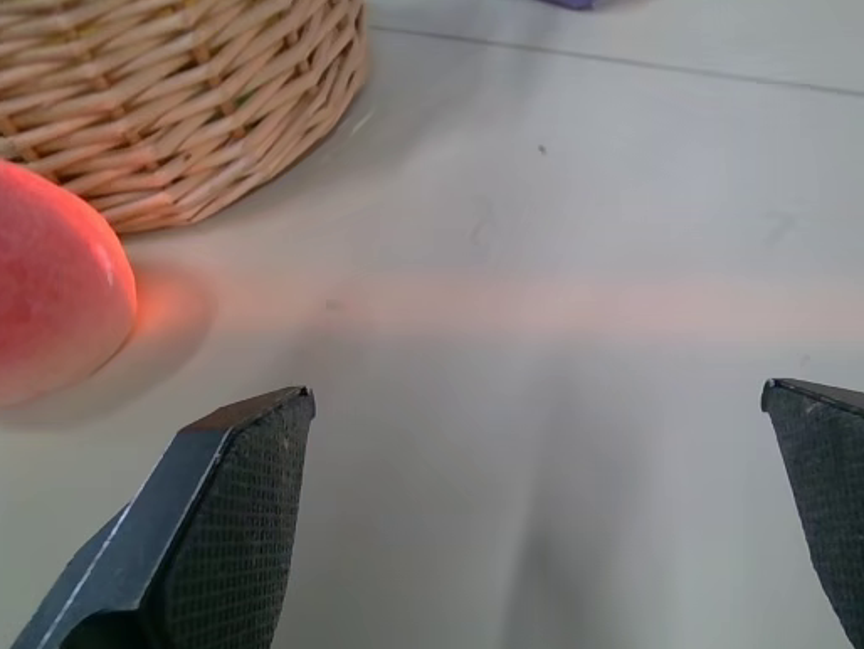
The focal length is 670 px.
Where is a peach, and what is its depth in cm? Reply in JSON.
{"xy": [41, 274], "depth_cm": 16.7}
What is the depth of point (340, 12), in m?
0.236
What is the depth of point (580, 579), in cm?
15.0
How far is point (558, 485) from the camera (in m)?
0.165
